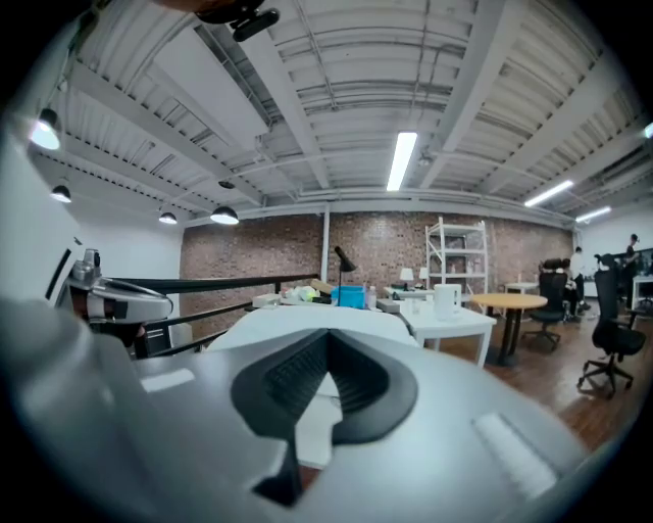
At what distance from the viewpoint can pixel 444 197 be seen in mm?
2617

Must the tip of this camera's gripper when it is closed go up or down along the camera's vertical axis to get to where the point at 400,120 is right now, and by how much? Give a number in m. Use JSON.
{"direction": "up", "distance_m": 1.793}

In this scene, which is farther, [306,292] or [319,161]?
[319,161]

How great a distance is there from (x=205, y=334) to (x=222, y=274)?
223.0cm

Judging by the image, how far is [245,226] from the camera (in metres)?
3.990

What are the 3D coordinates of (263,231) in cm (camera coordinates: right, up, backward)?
(-169.7, 59.0, -381.7)

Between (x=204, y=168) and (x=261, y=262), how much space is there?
2435 mm

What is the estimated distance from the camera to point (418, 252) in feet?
9.517

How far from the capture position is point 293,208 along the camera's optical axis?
3.613 m

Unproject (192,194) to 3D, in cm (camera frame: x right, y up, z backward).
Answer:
(-395.8, 172.2, -342.3)

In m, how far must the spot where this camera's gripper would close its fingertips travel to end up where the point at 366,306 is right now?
1.314

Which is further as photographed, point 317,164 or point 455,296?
point 317,164

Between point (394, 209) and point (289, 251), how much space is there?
255.5 centimetres

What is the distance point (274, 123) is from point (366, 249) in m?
2.732

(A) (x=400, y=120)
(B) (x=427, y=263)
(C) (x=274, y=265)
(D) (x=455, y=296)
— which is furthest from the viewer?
(C) (x=274, y=265)

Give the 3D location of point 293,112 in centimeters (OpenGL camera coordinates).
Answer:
(-38.9, 155.2, -131.4)

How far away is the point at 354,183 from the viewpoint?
125.34 inches

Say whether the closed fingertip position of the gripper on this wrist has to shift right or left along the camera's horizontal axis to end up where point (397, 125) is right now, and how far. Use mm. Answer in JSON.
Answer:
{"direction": "right", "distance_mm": 931}

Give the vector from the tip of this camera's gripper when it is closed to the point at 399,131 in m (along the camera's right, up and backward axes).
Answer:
(0.705, 1.264, -1.091)

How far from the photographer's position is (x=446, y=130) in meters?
1.289

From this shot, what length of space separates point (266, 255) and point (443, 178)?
171.64 inches

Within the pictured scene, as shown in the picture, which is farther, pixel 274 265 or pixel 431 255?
pixel 274 265

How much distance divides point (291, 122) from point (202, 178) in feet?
9.592

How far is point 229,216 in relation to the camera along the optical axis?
243.9 centimetres

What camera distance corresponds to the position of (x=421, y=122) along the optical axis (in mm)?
1459

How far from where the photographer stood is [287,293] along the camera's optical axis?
1.075 m

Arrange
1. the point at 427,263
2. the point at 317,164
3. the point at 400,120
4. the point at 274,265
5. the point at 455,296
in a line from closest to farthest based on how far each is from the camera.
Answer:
1. the point at 455,296
2. the point at 400,120
3. the point at 317,164
4. the point at 427,263
5. the point at 274,265
